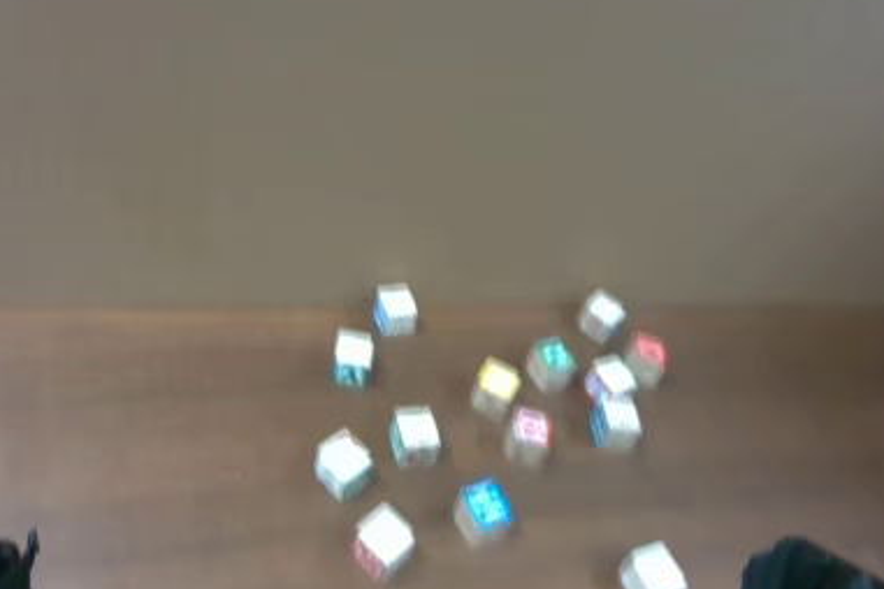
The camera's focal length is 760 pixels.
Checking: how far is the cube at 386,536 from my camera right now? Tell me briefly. Measured from the camera, the cube at 386,536 is 523 millimetres away.
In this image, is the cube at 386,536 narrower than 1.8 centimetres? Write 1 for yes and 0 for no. 0
